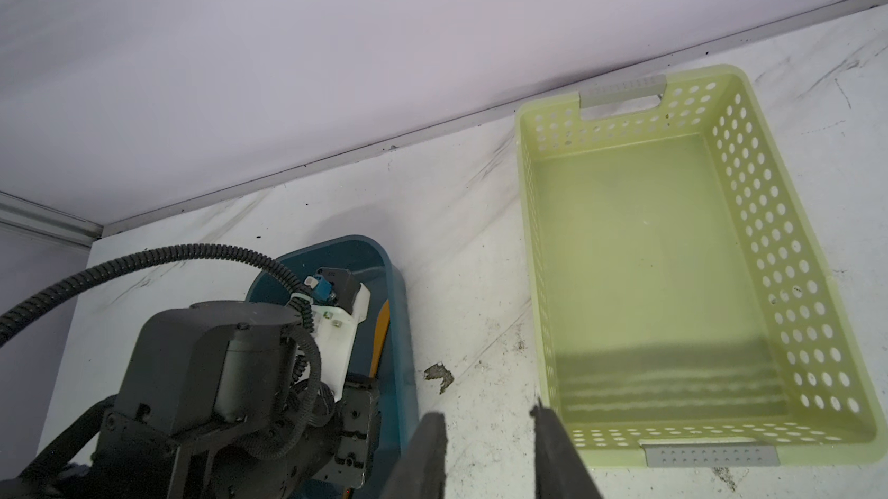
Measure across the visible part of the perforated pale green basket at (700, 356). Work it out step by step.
True span ≈ 29.3 cm
Edge pixels: (655, 77), (723, 465)
Span in pixels = sqrt((723 - 655)^2 + (465 - 77)^2) = 394 px
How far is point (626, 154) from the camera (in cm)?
40.1
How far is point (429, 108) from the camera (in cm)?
47.2
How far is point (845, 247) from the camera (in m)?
0.329
